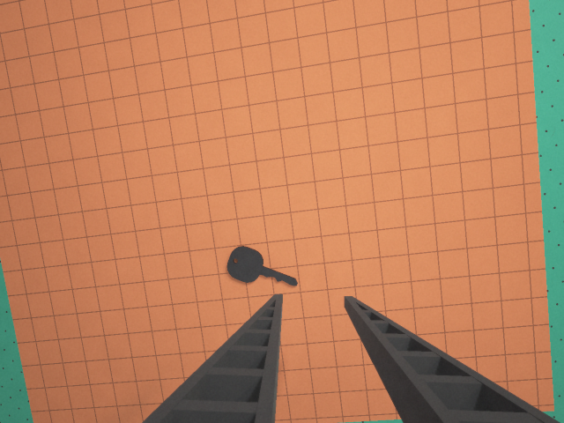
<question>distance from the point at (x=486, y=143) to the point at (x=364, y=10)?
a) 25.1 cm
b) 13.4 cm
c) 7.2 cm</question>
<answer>b) 13.4 cm</answer>
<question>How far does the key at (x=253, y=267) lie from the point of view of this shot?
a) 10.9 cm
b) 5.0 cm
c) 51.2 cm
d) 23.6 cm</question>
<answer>d) 23.6 cm</answer>
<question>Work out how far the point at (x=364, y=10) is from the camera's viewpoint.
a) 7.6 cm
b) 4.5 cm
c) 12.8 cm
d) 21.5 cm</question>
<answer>d) 21.5 cm</answer>
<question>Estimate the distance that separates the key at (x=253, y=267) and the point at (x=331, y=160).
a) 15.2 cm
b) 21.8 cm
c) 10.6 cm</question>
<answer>c) 10.6 cm</answer>
